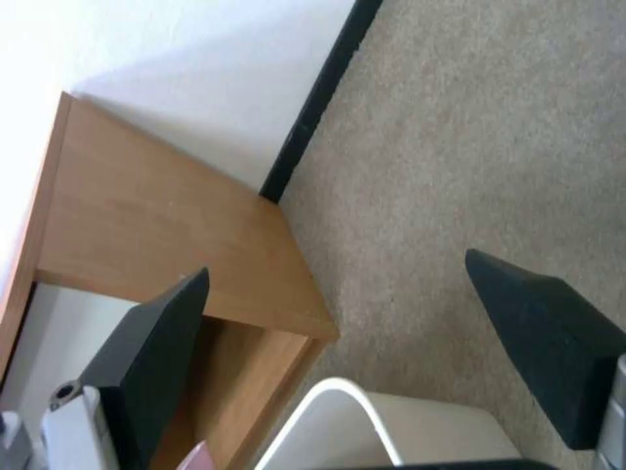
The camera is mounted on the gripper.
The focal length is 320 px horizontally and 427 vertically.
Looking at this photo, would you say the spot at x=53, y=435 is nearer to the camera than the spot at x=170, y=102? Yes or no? Yes.
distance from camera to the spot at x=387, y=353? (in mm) Around 515 mm.
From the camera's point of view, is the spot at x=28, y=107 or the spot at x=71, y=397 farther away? The spot at x=28, y=107.
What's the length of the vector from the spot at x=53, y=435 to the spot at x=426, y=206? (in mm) Around 512 mm.
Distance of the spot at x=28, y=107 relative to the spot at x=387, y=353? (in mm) Around 635 mm.
